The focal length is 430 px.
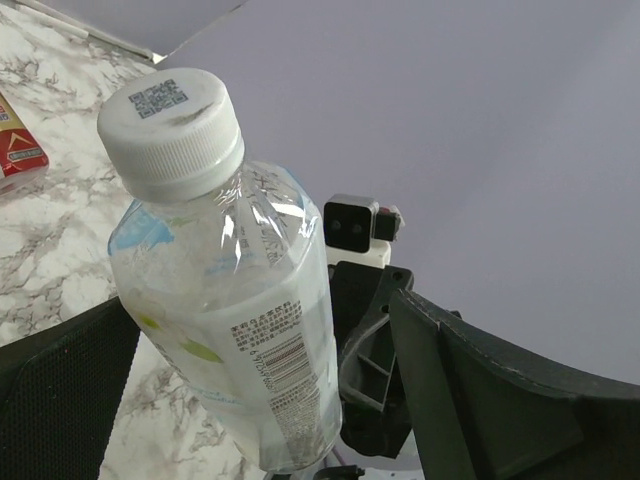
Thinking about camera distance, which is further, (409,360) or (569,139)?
(569,139)

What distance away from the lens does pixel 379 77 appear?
2.524 ft

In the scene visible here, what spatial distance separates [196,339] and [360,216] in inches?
10.04

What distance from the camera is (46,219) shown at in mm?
438

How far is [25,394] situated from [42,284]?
0.392 m

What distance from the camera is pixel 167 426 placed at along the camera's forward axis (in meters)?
0.483

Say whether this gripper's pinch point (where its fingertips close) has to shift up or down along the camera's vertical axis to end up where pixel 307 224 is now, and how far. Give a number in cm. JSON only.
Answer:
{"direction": "up", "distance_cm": 2.5}

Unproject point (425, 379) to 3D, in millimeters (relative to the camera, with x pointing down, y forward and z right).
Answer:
(37, 118, 28)

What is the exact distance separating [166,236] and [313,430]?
0.121 meters

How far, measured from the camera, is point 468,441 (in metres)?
0.092

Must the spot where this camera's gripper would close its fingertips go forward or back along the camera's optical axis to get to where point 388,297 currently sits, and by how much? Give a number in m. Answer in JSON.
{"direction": "forward", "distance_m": 0.155}

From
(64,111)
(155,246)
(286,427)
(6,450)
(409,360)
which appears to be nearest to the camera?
(6,450)

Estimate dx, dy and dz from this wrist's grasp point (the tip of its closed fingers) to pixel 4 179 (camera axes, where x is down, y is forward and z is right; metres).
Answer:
(-0.072, 0.199, -0.249)

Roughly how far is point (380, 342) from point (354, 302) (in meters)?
0.041

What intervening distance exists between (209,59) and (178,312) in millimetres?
847

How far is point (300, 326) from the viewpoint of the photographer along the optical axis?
0.124m

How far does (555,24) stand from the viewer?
0.699 metres

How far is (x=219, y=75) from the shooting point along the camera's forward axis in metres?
0.839

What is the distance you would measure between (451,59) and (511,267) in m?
0.361

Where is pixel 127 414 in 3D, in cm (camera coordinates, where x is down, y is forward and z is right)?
(18.4, 43.7, -20.3)

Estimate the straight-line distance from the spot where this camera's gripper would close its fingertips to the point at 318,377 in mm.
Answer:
35

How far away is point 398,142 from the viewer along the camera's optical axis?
774 mm

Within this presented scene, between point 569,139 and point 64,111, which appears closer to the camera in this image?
point 64,111

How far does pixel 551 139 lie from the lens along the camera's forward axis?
716 millimetres

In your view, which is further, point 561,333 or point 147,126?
point 561,333

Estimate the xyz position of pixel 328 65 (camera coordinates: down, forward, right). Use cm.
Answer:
(-31.5, 78.8, 1.4)

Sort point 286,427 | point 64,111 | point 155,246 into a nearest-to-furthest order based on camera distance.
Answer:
point 155,246, point 286,427, point 64,111
